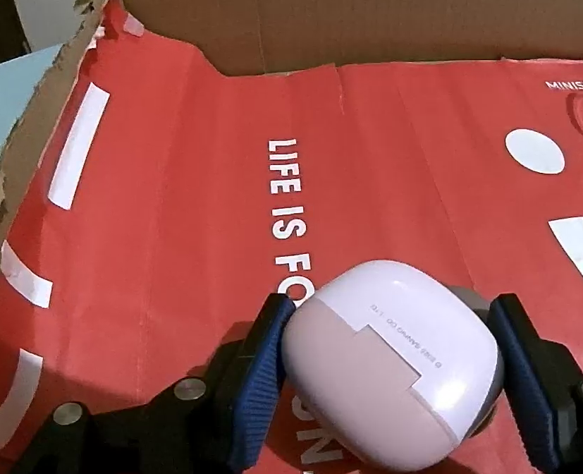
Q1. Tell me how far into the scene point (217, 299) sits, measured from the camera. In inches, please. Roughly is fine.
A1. 6 inches

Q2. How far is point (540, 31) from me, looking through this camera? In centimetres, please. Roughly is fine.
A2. 20 centimetres

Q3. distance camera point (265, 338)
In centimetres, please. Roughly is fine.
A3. 10 centimetres

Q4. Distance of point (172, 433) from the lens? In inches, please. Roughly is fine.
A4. 3 inches

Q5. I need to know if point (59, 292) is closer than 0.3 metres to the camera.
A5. yes

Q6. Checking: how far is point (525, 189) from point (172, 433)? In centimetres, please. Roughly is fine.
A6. 16 centimetres

